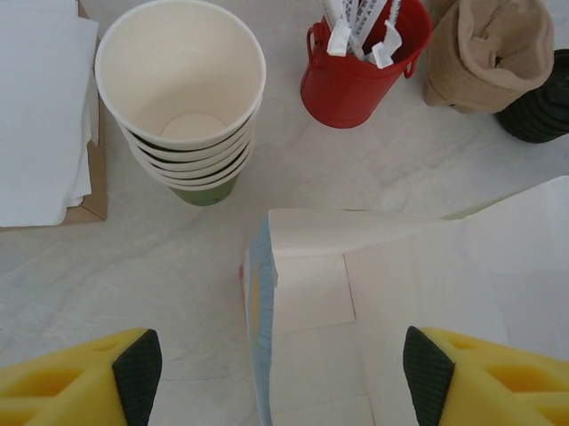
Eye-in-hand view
1. What distance is pixel x=243, y=287 from the camera at?
A) 27.8in B) 19.3in C) 13.4in
C
2. For this image, determine the depth of pixel x=269, y=66.
A) 23.2in B) 16.0in
B
3. Quick one: depth of pixel x=180, y=35?
A) 15.6in B) 28.2in C) 8.6in
C
4. I need to know which is nearer the camera, pixel x=85, y=87 or pixel x=175, y=97.
A) pixel x=85, y=87 B) pixel x=175, y=97
B
5. does pixel x=431, y=411 exceed 2in in distance from the camera
A) Yes B) No
A
6. Where along the depth axis is pixel x=363, y=36, counting from the camera?
A) 6.3in B) 13.3in C) 3.0in
B
7. How far are pixel x=85, y=87 and pixel x=243, y=287 from each other?
A) 33.1in B) 17.4in C) 9.1in D) 63.2in
C
